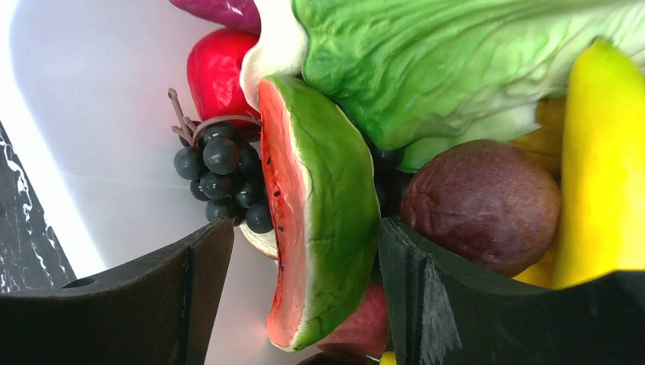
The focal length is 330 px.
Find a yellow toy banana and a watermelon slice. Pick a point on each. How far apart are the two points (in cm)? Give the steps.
Yellow toy banana: at (601, 242), depth ≈ 10.3 cm
Watermelon slice: at (316, 159), depth ≈ 13.1 cm
Offset in the image plane ≈ 9.4 cm
Depth offset = 13.1 - 10.3 = 2.8 cm
Total distance = √(offset in the image plane² + depth offset²) = √(9.4² + 2.8²) = 9.8 cm
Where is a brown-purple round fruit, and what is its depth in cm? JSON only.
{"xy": [480, 203], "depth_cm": 11.5}
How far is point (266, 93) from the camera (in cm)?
16.3
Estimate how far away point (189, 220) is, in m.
0.191
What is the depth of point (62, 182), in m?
0.147
